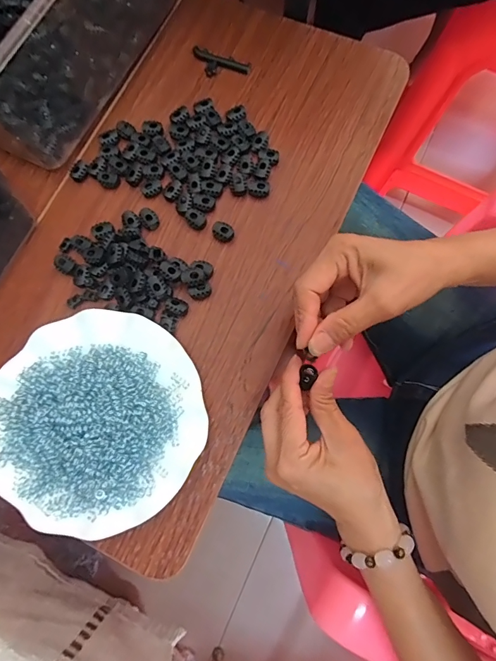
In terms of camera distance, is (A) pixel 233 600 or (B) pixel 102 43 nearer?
(B) pixel 102 43

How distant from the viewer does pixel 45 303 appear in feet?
1.24

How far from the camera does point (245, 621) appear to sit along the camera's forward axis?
30.46 inches

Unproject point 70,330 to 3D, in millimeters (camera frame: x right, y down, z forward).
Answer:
(-161, 0, 349)

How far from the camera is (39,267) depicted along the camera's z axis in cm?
38.8

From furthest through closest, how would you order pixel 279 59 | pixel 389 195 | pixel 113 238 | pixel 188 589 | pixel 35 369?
pixel 389 195, pixel 188 589, pixel 279 59, pixel 113 238, pixel 35 369

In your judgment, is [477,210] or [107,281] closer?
[107,281]

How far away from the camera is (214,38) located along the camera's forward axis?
1.432ft

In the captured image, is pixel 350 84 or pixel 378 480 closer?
pixel 378 480

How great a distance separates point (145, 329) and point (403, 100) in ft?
2.20

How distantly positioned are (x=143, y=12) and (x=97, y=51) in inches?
2.70

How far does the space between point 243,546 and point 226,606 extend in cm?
11.2

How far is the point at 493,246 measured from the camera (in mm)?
295

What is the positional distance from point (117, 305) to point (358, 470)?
10.03 inches

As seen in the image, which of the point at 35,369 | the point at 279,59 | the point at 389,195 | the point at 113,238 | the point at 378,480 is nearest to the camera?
the point at 378,480

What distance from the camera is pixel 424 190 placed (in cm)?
82.8

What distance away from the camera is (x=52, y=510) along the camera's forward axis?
0.32 meters

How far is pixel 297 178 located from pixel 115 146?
19.6cm

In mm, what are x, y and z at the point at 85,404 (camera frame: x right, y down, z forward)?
(-137, 62, 327)

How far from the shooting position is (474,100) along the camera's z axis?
96.7 cm

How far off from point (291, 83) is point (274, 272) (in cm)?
22.1

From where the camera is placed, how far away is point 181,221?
1.293 ft

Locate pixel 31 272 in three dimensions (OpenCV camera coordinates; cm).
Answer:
(-21.8, -5.8, 38.7)
